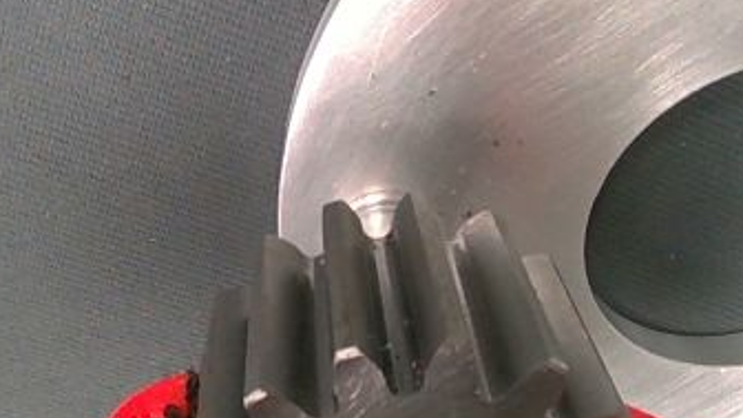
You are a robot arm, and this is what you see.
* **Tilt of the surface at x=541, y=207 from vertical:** 88 deg
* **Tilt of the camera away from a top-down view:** 30 deg
